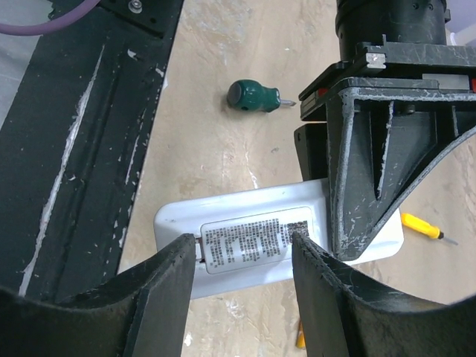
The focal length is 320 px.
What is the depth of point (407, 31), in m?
0.16
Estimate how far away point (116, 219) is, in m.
0.28
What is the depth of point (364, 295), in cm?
7.4
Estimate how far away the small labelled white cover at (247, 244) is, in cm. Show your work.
Real size ~ 4.6 cm
Endpoints: (238, 192), (254, 285)
Size in the image = sqrt((254 - 238)**2 + (285 - 192)**2) = 94 px
Distance from the camera = focal length * real size / size in the image = 320 * 4.6 / 94 = 15.7 cm
